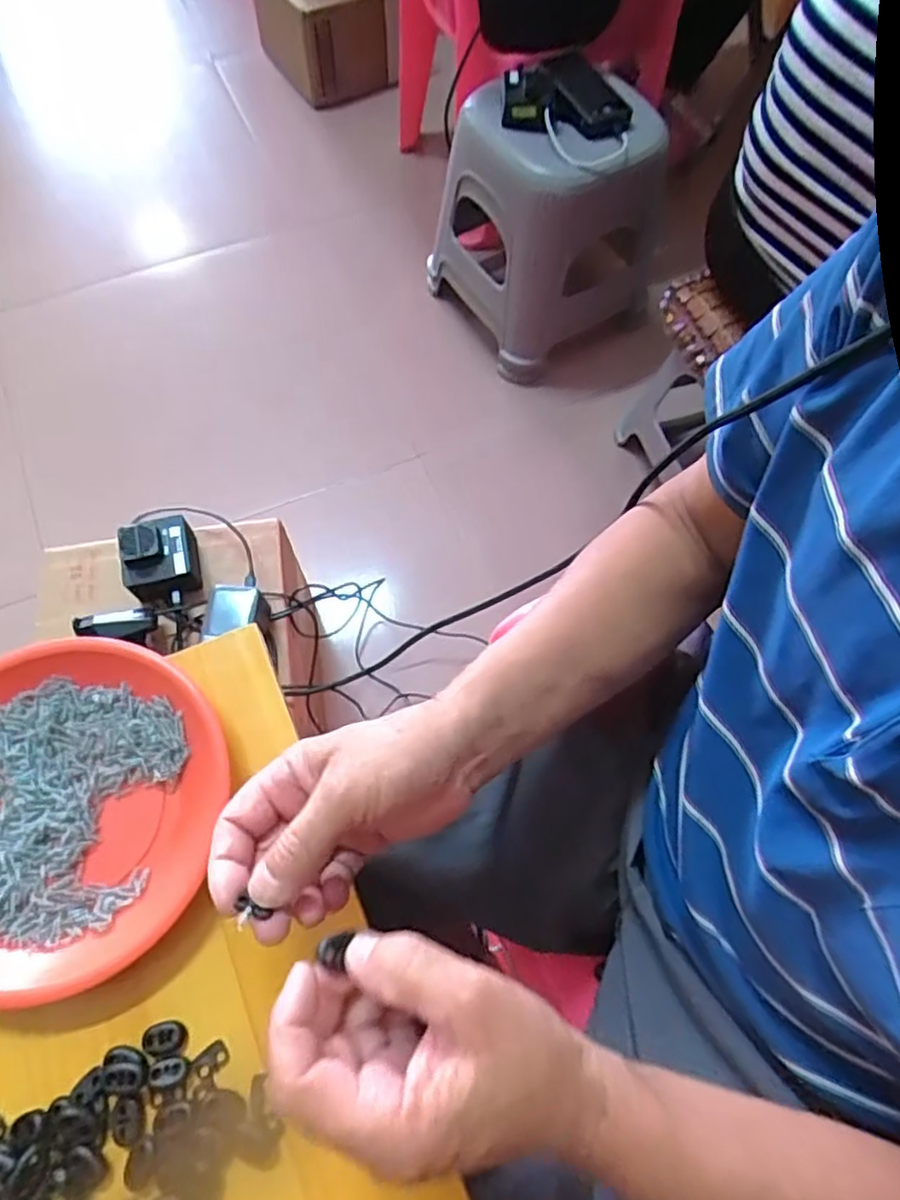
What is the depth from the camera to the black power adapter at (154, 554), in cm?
72.6
